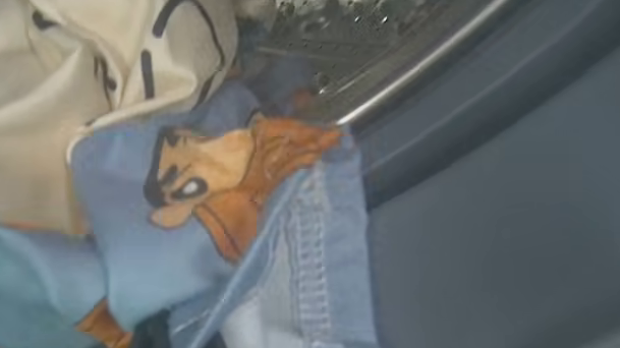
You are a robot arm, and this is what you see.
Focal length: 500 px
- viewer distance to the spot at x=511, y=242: 5.0 inches
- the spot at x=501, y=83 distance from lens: 5.7 inches
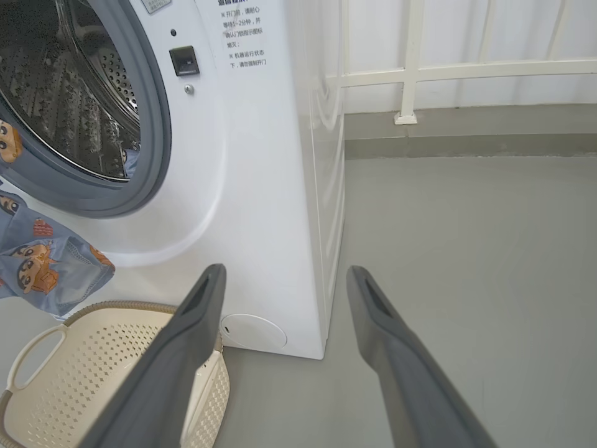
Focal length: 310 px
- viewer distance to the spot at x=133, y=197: 14.2 inches
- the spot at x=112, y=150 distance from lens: 21.3 inches
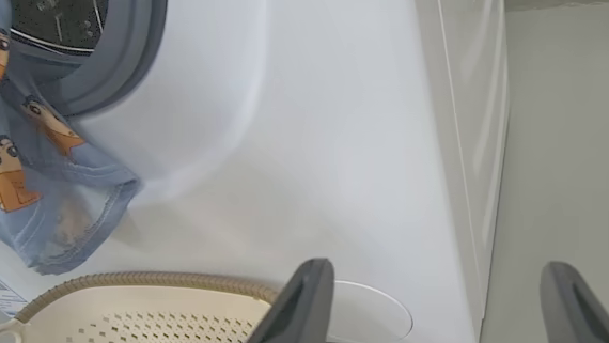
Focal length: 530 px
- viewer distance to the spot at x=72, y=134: 16.0 inches
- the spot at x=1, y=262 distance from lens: 23.9 inches
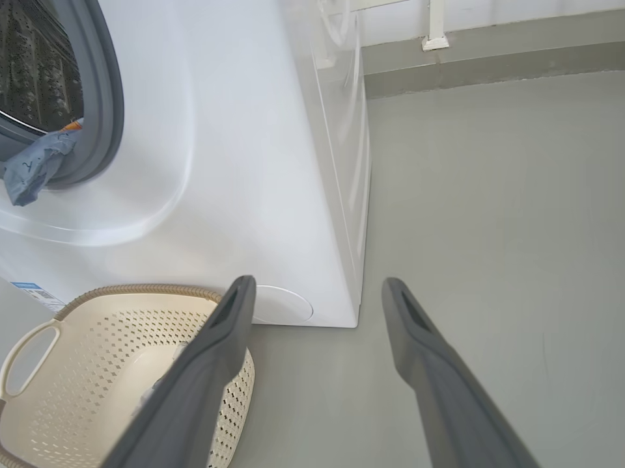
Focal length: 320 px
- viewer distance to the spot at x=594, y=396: 13.6 inches
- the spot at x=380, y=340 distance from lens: 17.5 inches
